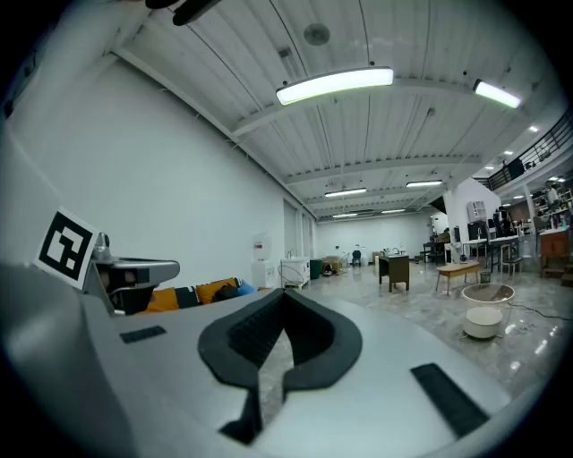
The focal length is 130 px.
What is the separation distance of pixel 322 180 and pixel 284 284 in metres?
2.919

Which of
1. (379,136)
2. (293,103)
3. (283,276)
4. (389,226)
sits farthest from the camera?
(389,226)

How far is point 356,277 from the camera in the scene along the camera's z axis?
3952 millimetres

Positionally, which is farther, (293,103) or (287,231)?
(287,231)

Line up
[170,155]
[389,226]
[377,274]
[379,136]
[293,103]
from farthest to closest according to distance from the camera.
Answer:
[389,226], [377,274], [379,136], [293,103], [170,155]

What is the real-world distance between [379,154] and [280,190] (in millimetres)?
2537

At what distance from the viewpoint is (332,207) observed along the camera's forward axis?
542.6 cm

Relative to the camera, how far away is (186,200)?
126.6cm

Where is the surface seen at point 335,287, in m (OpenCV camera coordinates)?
(1.263, 1.643, 3.217)

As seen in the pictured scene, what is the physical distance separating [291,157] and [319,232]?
13.165ft

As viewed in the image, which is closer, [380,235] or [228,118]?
[228,118]

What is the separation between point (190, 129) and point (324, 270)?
5.430 m

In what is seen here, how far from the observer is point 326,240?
5.861 metres

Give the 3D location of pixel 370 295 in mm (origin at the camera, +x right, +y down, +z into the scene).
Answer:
(1741, 1487, 2369)

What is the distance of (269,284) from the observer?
2.108 meters

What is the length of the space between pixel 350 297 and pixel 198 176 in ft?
10.881

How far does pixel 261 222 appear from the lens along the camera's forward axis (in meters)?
2.620

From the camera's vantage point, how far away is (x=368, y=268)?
5126 mm

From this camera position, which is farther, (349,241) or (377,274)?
(349,241)

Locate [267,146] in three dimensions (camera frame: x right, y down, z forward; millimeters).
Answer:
(-356, -1439, 2273)

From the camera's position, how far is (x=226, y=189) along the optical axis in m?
1.849

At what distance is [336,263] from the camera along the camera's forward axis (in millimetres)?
4964

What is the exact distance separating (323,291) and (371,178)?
3306 millimetres
